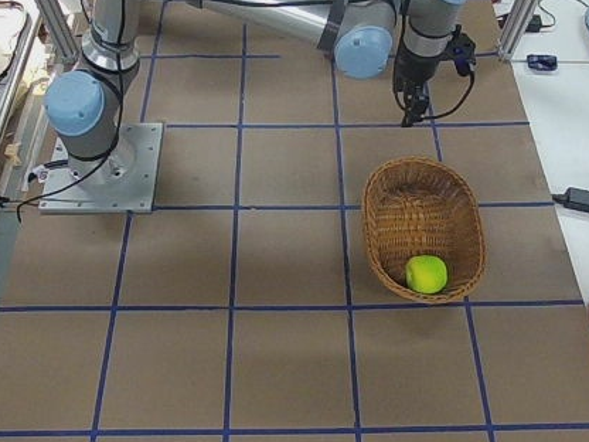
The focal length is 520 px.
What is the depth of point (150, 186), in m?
1.200
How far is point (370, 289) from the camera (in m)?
1.083
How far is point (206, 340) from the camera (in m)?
1.032
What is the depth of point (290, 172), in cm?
123.1
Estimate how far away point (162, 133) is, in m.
1.284
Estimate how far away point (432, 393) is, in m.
0.977
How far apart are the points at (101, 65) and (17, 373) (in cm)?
62.9
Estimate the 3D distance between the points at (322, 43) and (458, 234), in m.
0.550
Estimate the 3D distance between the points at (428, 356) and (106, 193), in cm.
77.8
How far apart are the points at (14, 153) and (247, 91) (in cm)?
140.2
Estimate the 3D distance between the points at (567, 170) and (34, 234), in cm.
128.4
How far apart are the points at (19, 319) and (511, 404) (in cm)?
97.1
